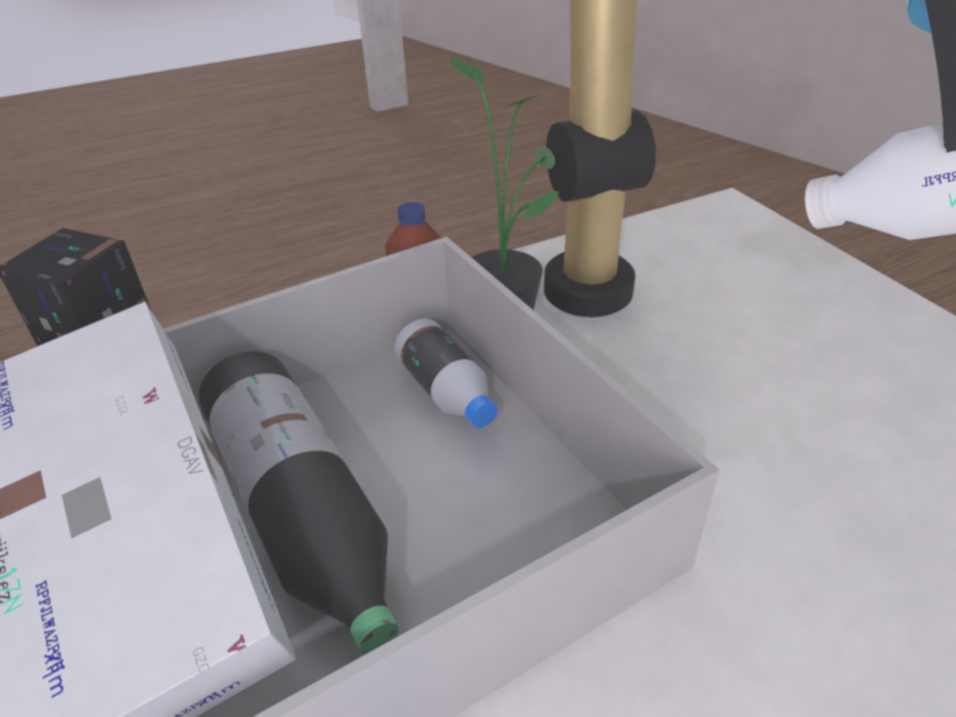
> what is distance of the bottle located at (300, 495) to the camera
~21.6 inches
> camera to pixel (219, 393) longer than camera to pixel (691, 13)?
no
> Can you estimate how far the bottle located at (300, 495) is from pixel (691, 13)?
~136.9 inches
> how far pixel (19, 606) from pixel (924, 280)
~110.3 inches
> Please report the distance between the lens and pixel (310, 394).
~30.2 inches
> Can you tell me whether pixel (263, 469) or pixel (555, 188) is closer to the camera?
pixel (263, 469)
